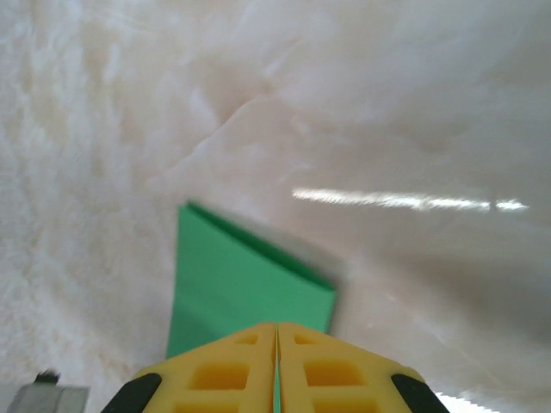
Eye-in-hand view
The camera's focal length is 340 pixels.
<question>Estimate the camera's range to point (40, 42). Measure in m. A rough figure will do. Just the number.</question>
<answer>0.26</answer>
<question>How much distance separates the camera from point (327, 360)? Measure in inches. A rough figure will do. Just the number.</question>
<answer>3</answer>
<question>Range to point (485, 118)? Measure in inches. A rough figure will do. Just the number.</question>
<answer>4</answer>
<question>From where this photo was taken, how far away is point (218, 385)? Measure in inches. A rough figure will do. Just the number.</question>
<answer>3</answer>
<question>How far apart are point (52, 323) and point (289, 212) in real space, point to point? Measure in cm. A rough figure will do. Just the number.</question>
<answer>30</answer>
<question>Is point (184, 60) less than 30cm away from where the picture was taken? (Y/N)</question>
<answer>Y</answer>
